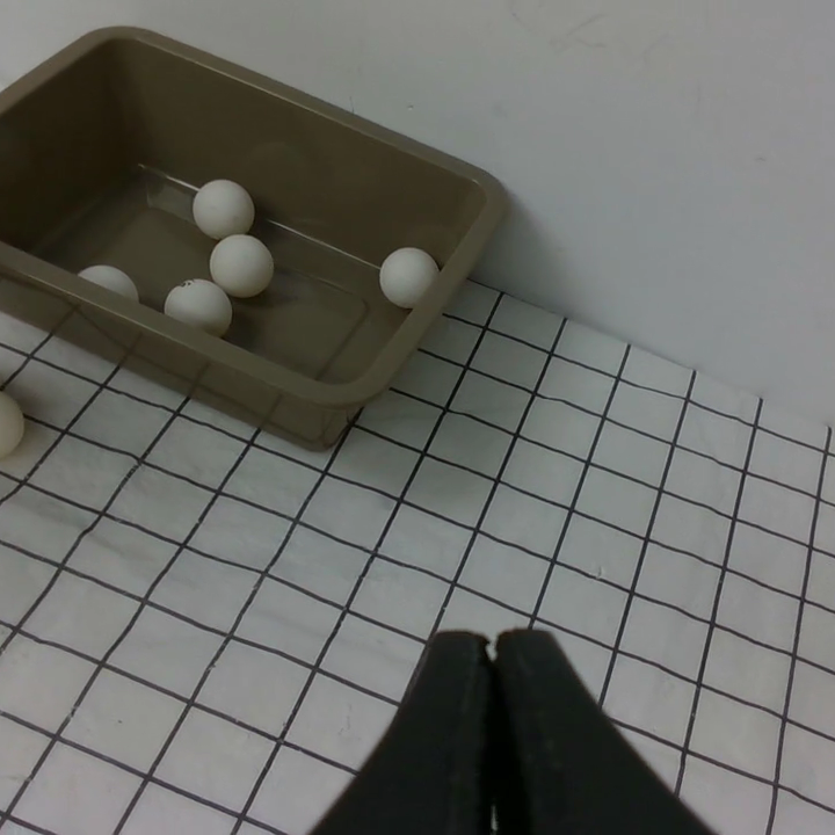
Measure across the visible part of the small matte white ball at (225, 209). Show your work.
Physical span ≈ 4.1 cm
Edges: (193, 209), (254, 209)
Apparent span = 254 - 193 = 61 px
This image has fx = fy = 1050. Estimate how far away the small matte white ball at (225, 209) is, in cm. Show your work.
Distance = focal length * physical span / apparent span = 1050 * 4.1 / 61 = 70.6 cm
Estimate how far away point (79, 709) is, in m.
0.508
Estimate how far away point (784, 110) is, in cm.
57.0
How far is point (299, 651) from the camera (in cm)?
54.4
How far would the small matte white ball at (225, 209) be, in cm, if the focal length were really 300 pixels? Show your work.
Distance = focal length * physical span / apparent span = 300 * 4.1 / 61 = 20.2 cm
